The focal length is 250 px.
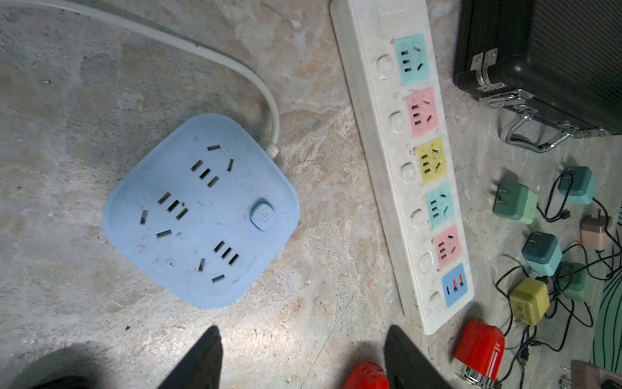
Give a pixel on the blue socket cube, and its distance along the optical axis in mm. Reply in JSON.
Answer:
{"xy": [201, 211], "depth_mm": 152}

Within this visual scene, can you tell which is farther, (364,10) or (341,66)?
(341,66)

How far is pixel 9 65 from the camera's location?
13.0cm

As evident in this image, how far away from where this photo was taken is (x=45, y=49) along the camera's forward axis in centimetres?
13.6

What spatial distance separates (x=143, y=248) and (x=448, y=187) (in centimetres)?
25.6

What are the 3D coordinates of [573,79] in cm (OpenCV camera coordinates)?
(27.0, -11.1, 26.7)

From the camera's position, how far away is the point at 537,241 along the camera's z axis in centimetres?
36.8

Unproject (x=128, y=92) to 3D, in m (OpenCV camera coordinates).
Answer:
(-0.115, -0.060, 0.154)

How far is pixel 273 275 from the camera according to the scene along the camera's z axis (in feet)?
0.683

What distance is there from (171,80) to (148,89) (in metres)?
0.015

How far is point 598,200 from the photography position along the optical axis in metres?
0.467

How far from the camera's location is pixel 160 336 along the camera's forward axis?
174mm

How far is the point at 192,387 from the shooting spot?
0.066 m

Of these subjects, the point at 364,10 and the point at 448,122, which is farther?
the point at 448,122

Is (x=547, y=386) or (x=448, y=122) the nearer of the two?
(x=448, y=122)

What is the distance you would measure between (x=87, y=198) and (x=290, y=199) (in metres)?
0.125

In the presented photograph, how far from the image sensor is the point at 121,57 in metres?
0.152

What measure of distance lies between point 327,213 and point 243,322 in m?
0.108
